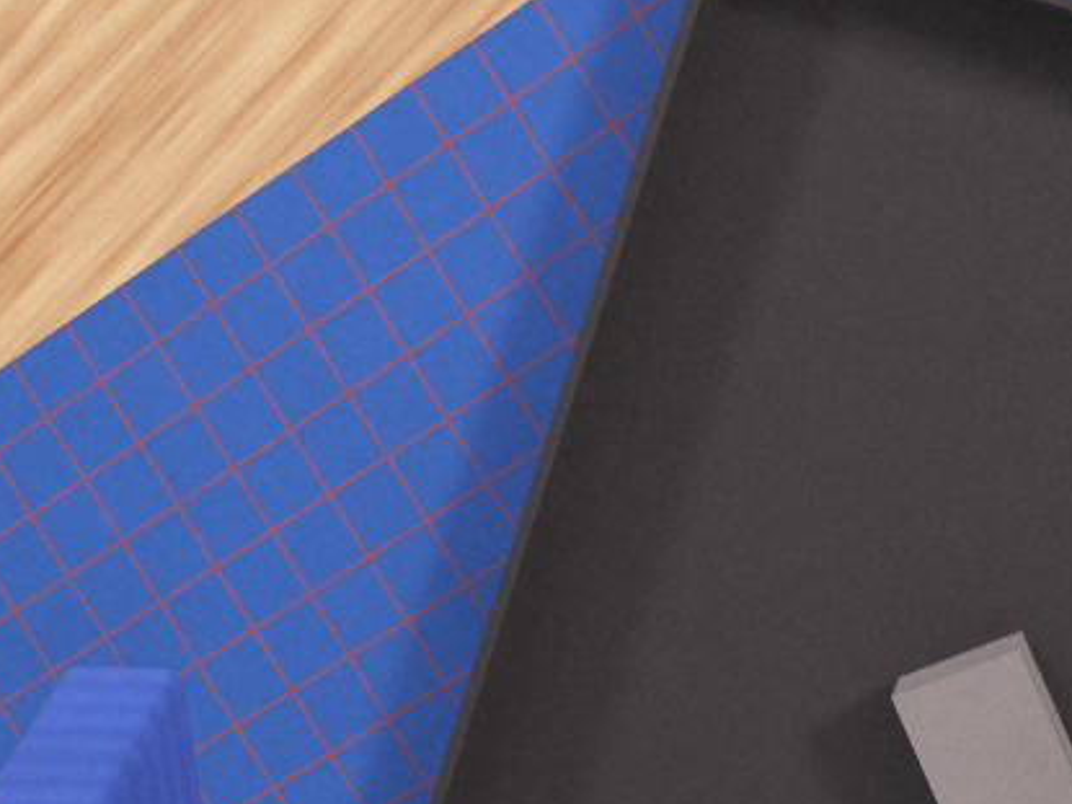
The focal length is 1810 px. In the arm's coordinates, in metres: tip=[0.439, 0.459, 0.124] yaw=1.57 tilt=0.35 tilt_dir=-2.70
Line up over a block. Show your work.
Block: pixel (1011, 789)
Going straight down, the gripper lands at: (978, 397)
Error right in the picture: about 0.009 m
Error up in the picture: about -0.072 m
Picture right, in the arm's axes = (cos(yaw), sin(yaw)) = (cos(1.57), sin(1.57)) = (0.001, 1.000)
Picture up, in the arm's axes = (-sin(yaw), cos(yaw)) = (-1.000, 0.001)
Move = error right * picture right + error up * picture up = 0.009 * (0.001, 1.000) + (-0.072) * (-1.000, 0.001) = (0.072, 0.009) m
Target = tip + move = (0.439, 0.459) + (0.072, 0.009) = (0.511, 0.468) m
Distance to move = sqrt(0.072^2 + 0.009^2) = 0.073 m
Lined up already (within 0.02 m)? 0.073 >= 0.02, so no
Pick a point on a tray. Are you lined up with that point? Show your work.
Tray: pixel (1062, 438)
Going straight down, the gripper lands at: (978, 397)
Error right in the picture: about 0.016 m
Error up in the picture: about -0.007 m
Picture right, in the arm's axes = (cos(yaw), sin(yaw)) = (cos(1.57), sin(1.57)) = (0.001, 1.000)
Picture up, in the arm's axes = (-sin(yaw), cos(yaw)) = (-1.000, 0.001)
Move = error right * picture right + error up * picture up = 0.016 * (0.001, 1.000) + (-0.007) * (-1.000, 0.001) = (0.007, 0.016) m
Target = tip + move = (0.439, 0.459) + (0.007, 0.016) = (0.446, 0.475) m
Distance to move = sqrt(0.007^2 + 0.016^2) = 0.017 m
Lined up (within 0.02 m)? 0.017 < 0.02, so yes
